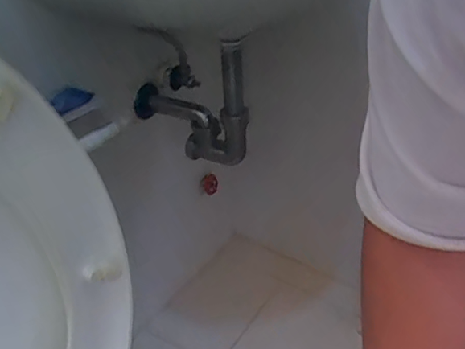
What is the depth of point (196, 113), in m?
0.77
